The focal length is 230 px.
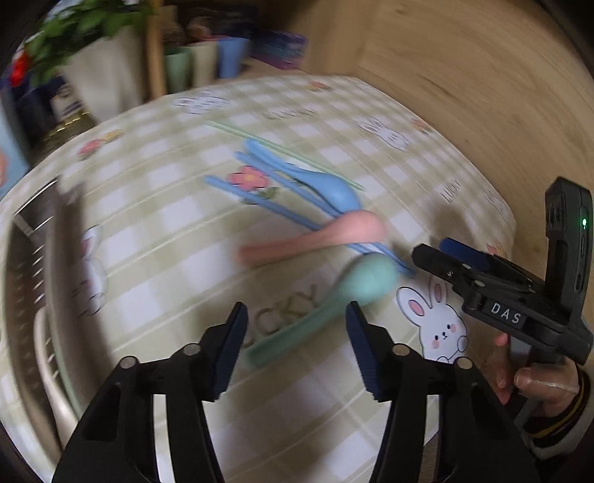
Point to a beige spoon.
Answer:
(53, 390)

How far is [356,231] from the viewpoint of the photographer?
0.633ft

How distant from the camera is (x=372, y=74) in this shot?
0.482m

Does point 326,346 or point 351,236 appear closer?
point 326,346

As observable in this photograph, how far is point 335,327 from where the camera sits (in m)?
0.163

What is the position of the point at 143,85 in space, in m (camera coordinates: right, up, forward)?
(-0.298, 0.317, 0.288)

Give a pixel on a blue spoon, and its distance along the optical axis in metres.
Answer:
[327,186], 0.214 metres

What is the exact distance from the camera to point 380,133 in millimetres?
336

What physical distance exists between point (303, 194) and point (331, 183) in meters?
0.029

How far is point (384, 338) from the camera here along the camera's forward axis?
0.082 m

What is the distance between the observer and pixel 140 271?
15.4 centimetres

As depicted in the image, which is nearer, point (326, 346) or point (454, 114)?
point (326, 346)

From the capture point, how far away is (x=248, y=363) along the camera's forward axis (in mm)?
139

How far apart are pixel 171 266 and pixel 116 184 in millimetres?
136

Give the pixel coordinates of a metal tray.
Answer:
(22,297)

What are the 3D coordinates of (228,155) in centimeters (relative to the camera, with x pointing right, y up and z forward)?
(-7.6, 10.3, 23.6)

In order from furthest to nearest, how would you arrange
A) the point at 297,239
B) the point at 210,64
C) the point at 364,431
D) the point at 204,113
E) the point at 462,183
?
1. the point at 210,64
2. the point at 462,183
3. the point at 204,113
4. the point at 297,239
5. the point at 364,431

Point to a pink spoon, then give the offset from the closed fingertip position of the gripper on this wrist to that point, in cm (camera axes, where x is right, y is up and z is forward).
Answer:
(327, 234), offset (2.7, 4.5, 6.1)

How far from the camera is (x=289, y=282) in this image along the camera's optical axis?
0.573 ft

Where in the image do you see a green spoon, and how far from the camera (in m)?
[356,286], 0.168 m

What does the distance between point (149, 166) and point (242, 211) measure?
133mm

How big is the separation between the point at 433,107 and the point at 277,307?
57.9 centimetres
